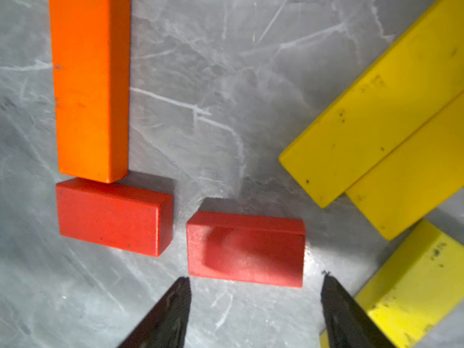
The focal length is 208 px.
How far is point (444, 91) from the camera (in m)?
0.081
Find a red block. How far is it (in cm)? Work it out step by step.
Location: (110, 216)
Edge pixels: (56, 204), (172, 227)
Apparent size = √((172 - 56)² + (227 - 204)²) = 118 px
True size ≈ 6.2 cm
Distance from the camera = focal length · true size / apparent size = 208 · 6.2 / 118 = 10.9 cm
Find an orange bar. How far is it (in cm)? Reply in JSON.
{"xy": [90, 82], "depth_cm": 9.6}
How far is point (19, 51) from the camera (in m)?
0.113
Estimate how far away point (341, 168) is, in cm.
9.1
